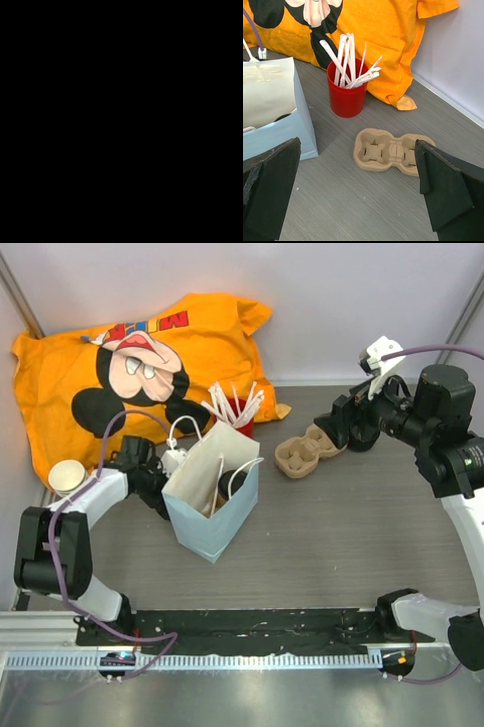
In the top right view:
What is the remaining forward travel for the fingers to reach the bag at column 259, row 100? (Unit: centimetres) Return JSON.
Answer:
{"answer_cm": 23.3}
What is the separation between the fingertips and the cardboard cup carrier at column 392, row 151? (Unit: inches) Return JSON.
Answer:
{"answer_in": 14.3}
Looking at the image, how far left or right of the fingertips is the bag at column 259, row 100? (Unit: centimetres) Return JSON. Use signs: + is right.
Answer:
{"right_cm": -22.4}
